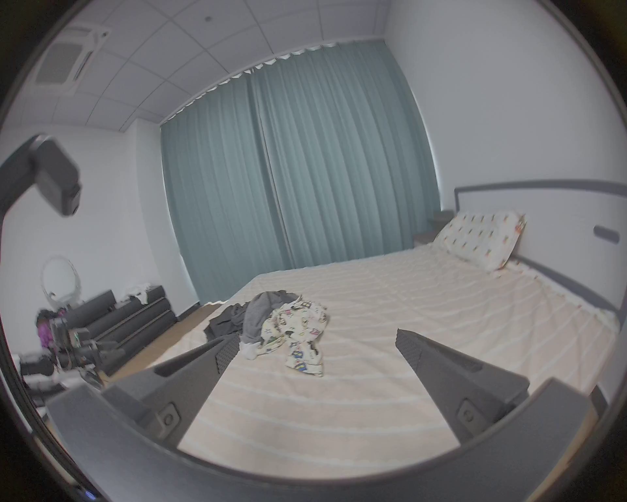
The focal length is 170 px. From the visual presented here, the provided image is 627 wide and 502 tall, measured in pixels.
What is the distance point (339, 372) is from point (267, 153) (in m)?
1.887

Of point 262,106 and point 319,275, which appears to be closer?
point 319,275

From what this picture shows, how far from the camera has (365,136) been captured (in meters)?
1.424

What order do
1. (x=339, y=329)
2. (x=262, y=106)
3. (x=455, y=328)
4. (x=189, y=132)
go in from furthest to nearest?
1. (x=189, y=132)
2. (x=262, y=106)
3. (x=339, y=329)
4. (x=455, y=328)

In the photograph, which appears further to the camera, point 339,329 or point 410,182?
point 410,182

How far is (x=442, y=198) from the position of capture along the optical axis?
1411 millimetres

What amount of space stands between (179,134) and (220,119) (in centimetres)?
76.9

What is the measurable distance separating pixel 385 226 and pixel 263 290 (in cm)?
128.5

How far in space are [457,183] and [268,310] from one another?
171.8 centimetres

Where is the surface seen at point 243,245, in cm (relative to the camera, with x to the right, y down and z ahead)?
(-80.4, -6.5, 187.3)

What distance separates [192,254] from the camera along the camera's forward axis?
203.8cm

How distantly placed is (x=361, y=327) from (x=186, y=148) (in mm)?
2731

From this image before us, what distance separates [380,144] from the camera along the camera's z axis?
142.4cm

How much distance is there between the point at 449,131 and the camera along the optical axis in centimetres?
97.1

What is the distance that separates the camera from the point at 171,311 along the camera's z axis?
5.684 feet

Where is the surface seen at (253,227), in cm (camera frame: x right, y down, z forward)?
(-65.9, -26.4, 179.9)

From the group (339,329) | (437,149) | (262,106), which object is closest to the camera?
(339,329)

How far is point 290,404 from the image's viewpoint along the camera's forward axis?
0.353m

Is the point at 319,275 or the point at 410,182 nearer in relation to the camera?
the point at 319,275

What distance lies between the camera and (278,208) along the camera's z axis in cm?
170.5

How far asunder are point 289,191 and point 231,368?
155.5cm

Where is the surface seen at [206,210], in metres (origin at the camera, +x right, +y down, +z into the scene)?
(-1.326, -0.506, 1.849)

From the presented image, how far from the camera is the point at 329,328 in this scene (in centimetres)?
65.0
